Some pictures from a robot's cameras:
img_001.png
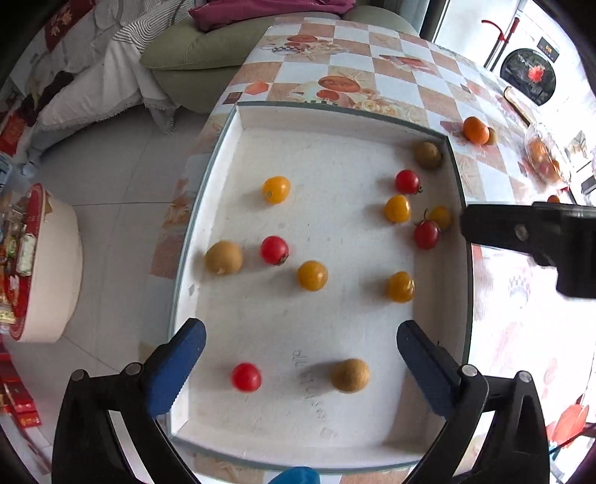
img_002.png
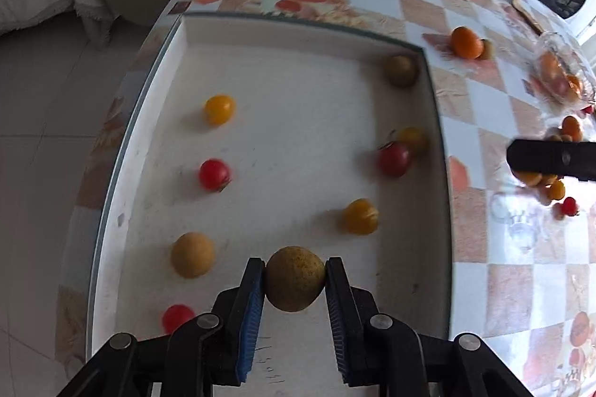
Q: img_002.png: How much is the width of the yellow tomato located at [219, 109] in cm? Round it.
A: 2 cm wide.
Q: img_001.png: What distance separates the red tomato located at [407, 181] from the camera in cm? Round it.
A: The red tomato located at [407, 181] sits about 17 cm away.
